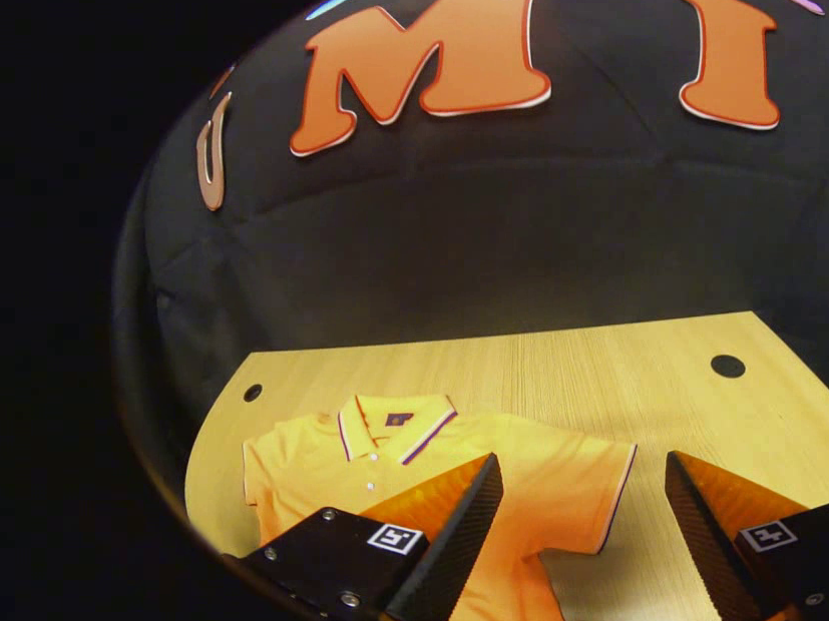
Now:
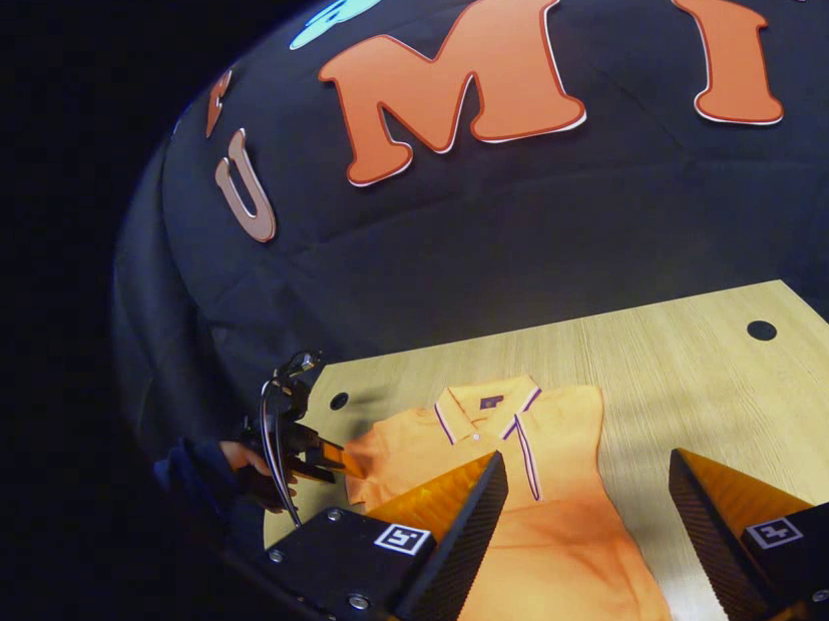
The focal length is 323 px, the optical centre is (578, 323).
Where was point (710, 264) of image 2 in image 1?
[674, 285]
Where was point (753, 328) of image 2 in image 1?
[718, 363]
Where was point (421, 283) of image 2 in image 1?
[347, 274]
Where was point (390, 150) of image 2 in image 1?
[335, 118]
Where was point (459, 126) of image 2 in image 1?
[409, 96]
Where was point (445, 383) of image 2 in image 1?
[356, 390]
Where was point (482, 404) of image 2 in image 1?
[389, 420]
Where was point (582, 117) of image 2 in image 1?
[545, 94]
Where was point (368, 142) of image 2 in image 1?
[318, 109]
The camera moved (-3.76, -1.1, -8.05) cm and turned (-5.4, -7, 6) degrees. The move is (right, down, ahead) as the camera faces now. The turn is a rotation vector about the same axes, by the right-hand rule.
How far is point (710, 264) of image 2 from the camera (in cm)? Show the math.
Match in image 1: (674, 285)
Lens distortion: too large to triangulate
Depth ≈ 53.7 cm
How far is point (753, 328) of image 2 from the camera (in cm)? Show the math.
Match in image 1: (718, 363)
Lens distortion: too large to triangulate
Depth ≈ 48.8 cm
